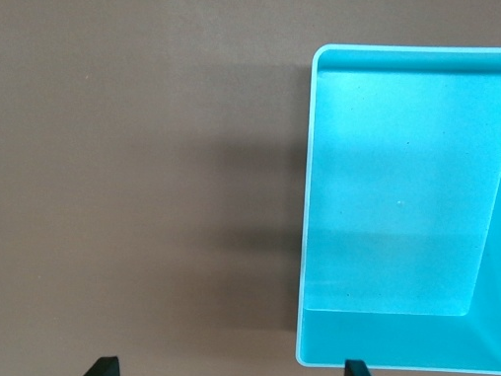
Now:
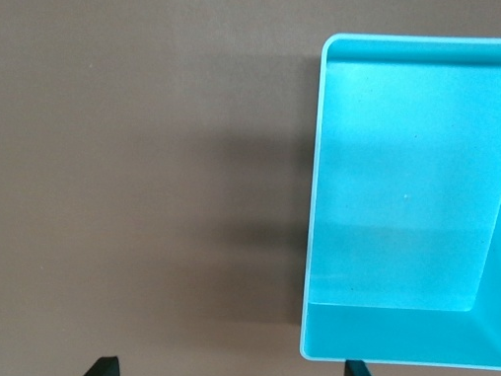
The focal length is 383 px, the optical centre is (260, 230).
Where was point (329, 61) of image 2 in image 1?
[321, 71]
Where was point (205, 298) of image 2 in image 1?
[202, 305]
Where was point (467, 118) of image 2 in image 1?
[459, 125]
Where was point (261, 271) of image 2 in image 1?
[257, 278]
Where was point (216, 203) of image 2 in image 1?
[212, 211]
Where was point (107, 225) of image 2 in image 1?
[104, 234]
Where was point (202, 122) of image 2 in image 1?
[197, 132]
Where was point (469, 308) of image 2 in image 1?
[465, 312]
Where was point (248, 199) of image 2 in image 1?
[243, 207]
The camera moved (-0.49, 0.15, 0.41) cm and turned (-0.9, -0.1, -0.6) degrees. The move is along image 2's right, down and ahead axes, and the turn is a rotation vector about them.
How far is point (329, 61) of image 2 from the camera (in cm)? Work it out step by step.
Match in image 1: (321, 71)
Lens distortion: small
With the camera's turn undone = (321, 71) rotated by (0.9, 0.1, 0.6) degrees = (324, 65)
Shift in x = 324 - 329 = -5 px, too small to triangulate
Estimated depth ≈ 40.2 cm
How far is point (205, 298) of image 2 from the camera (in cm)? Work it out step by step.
Match in image 1: (202, 305)
Lens distortion: small
With the camera's turn undone = (202, 305) rotated by (0.9, 0.1, 0.6) degrees = (202, 298)
Shift in x = 202 - 205 = -3 px, too small to triangulate
Estimated depth ≈ 51.1 cm
